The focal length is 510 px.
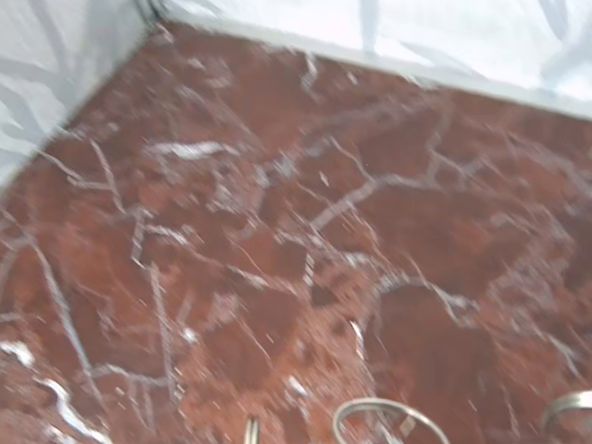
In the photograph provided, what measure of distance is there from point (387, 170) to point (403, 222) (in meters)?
0.061

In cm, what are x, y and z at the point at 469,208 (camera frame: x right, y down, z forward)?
(15.4, -1.1, 48.5)

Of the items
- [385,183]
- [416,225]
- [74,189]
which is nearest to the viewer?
[416,225]

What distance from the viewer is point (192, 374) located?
44.7 centimetres

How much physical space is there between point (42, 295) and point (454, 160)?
450mm

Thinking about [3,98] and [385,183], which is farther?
[3,98]

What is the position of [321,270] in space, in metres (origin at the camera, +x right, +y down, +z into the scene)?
(0.021, 0.042, 0.479)

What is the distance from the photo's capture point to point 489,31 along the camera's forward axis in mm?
552

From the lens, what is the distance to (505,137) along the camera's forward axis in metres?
0.520

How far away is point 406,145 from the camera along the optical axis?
0.539m

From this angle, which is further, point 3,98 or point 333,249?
point 3,98

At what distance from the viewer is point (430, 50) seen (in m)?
0.610

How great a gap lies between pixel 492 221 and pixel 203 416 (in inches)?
11.73

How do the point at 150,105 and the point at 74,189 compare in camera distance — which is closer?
the point at 74,189

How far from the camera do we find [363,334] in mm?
439

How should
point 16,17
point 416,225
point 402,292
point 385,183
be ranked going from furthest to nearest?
point 16,17, point 385,183, point 416,225, point 402,292

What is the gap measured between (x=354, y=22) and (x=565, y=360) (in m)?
0.424

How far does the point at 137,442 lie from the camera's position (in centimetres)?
42.4

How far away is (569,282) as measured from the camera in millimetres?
431

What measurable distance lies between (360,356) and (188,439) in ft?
0.515

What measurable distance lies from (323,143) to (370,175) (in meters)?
0.069

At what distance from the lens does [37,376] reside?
47.8 cm

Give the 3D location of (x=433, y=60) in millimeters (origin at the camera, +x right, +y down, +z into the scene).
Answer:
(157, -178, 618)
